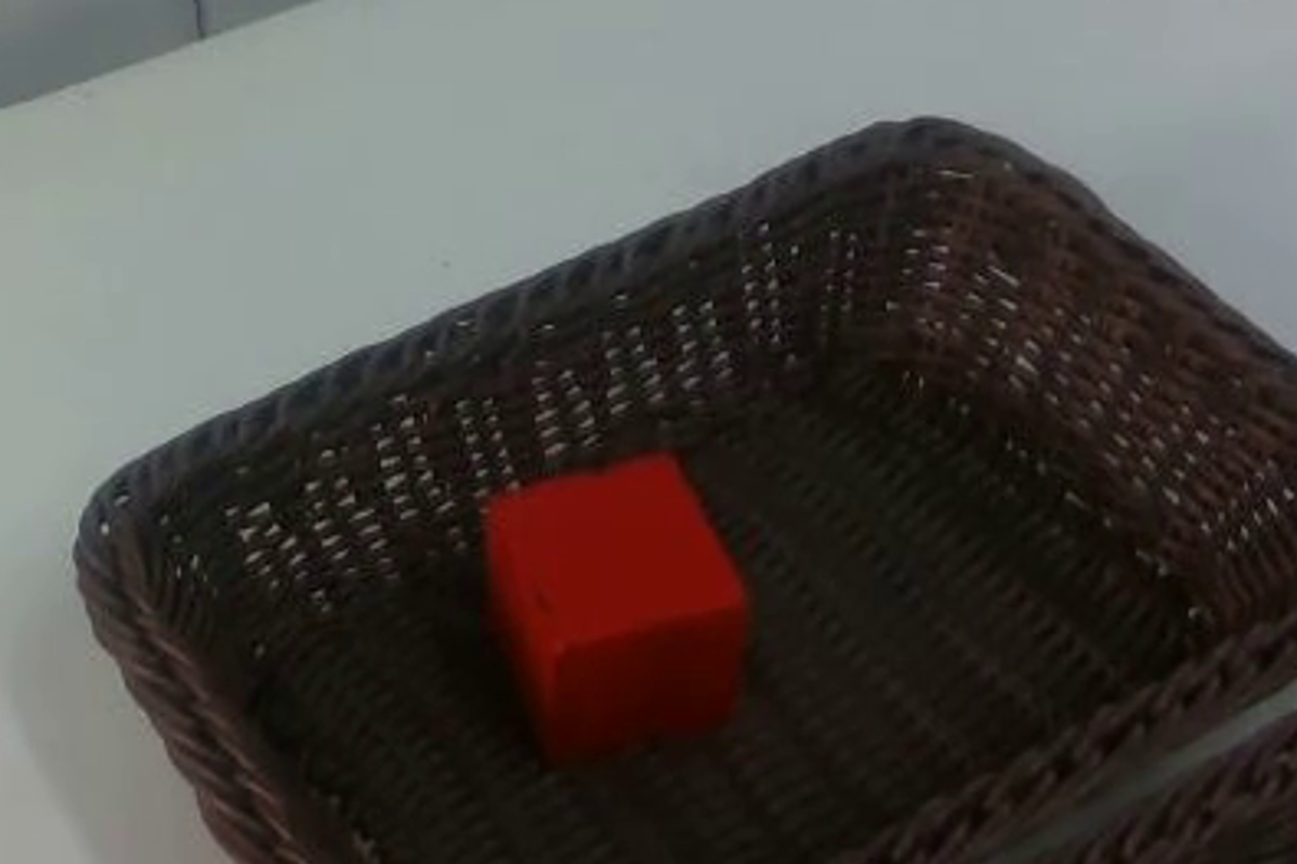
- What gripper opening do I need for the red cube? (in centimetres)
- around 5.7 centimetres
